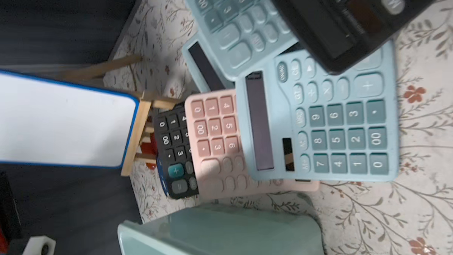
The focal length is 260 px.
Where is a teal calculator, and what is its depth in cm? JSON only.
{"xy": [318, 121], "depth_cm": 24.3}
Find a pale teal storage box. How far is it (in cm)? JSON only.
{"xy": [258, 251], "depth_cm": 23.3}
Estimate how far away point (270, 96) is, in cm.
26.0
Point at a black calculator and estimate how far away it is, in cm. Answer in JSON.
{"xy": [174, 162], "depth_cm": 36.4}
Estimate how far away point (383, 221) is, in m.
0.249
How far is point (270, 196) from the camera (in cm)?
35.2
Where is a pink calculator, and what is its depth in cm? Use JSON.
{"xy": [215, 142], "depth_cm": 29.5}
